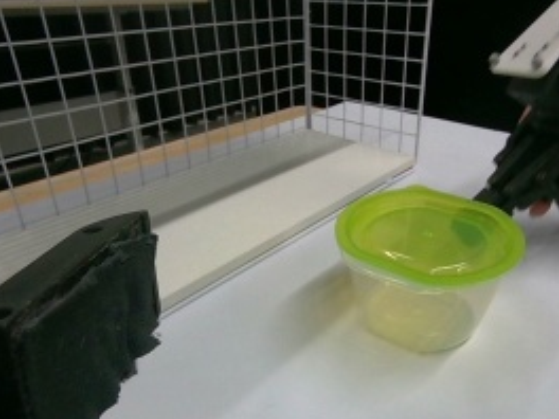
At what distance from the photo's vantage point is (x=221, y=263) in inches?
12.55

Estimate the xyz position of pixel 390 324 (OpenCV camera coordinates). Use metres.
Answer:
(0.062, 0.064, 0.249)

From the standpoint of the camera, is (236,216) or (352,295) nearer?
(352,295)

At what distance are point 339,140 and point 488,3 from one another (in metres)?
0.392

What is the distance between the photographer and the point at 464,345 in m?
0.254

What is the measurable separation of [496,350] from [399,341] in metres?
0.057

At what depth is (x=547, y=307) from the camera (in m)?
0.279

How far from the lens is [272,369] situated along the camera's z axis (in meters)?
0.248

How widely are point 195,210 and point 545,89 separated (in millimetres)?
272

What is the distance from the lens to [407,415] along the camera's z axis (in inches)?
8.48

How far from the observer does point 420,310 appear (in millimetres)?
229

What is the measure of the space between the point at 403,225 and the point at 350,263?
7.1 centimetres

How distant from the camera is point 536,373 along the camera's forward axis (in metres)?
0.232

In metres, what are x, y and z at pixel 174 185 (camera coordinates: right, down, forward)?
(-0.094, -0.022, 0.434)

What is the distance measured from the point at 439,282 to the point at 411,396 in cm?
6.4

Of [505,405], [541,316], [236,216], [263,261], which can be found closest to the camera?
[505,405]

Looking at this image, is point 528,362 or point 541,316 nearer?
point 528,362

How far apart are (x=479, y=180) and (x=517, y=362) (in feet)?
0.850

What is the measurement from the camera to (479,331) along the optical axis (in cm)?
26.4

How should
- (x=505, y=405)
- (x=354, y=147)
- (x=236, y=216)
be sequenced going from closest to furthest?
1. (x=505, y=405)
2. (x=236, y=216)
3. (x=354, y=147)

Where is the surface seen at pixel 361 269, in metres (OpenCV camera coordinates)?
(0.042, 0.031, 0.230)

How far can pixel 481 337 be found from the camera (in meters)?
0.260
